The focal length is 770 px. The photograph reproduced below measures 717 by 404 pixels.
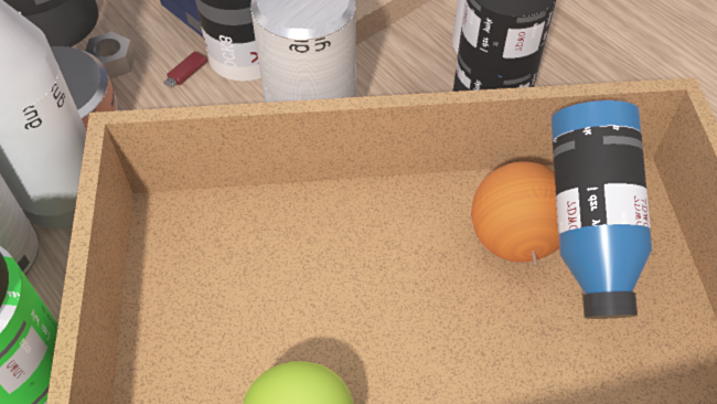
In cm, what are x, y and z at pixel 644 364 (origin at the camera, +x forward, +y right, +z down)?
(47.1, 17.8, 10.1)

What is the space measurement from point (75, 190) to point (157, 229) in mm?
57

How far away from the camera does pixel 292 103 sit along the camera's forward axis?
1.650ft

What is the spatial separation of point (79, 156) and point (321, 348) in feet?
0.648

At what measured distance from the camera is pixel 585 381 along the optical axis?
46.5cm

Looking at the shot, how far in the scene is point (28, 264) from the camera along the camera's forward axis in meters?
0.509

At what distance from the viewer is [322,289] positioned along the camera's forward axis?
1.652 feet

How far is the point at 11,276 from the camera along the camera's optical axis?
1.252ft

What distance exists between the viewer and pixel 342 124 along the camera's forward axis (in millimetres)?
511

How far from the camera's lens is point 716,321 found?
0.488m

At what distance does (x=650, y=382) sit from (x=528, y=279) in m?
0.098

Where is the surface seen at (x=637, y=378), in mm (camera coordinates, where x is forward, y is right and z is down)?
(466, 171, 108)

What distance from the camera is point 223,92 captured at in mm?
612

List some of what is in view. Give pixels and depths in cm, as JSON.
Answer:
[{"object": "plug", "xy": [185, 68], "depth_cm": 61.7}, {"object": "bottle", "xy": [602, 203], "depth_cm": 42.7}]

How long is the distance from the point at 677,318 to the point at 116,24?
1.619ft
